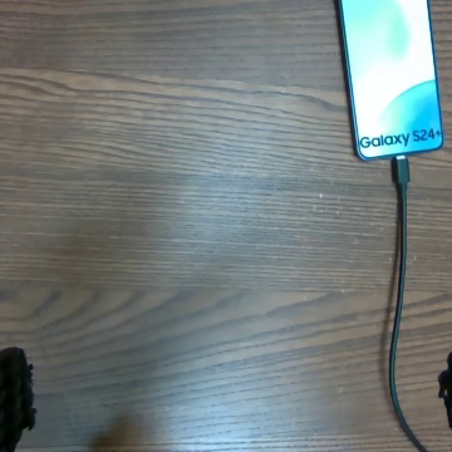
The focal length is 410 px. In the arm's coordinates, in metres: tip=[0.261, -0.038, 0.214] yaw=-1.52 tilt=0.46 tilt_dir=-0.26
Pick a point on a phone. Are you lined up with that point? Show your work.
Phone: at (386, 29)
Where the gripper would land: (182, 262)
Gap right in the picture ~ 0.160 m
Gap up in the picture ~ 0.187 m
Picture right, in the arm's axes = (cos(yaw), sin(yaw)) = (cos(-1.52), sin(-1.52)) = (0.051, -0.999)
Picture up, in the arm's axes = (-sin(yaw), cos(yaw)) = (0.999, 0.051)
Move = gap right * picture right + gap up * picture up = 0.160 * (0.051, -0.999) + 0.187 * (0.999, 0.051) = (0.195, -0.150) m
New position = tip + move = (0.261, -0.038) + (0.195, -0.150) = (0.456, -0.188) m
Length of the move = sqrt(0.195**2 + (-0.150)**2) = 0.246 m
Lined up (within 0.02 m)? 0.246 >= 0.02, so no
